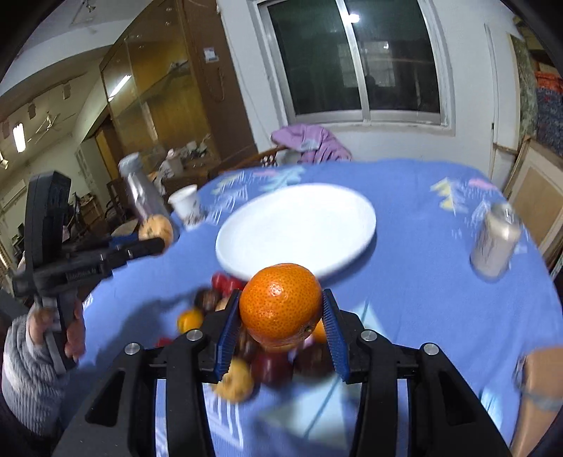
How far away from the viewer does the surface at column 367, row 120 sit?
Depth: 118.7 cm.

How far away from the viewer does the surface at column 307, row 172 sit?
Depth: 56.1 cm.

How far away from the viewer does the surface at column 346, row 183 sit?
Depth: 47.5 cm.

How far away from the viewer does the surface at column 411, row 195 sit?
Depth: 38.5 cm.

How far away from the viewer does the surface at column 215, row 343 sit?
Depth: 7.3 cm.

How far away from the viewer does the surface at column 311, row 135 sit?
Depth: 104.8 cm.

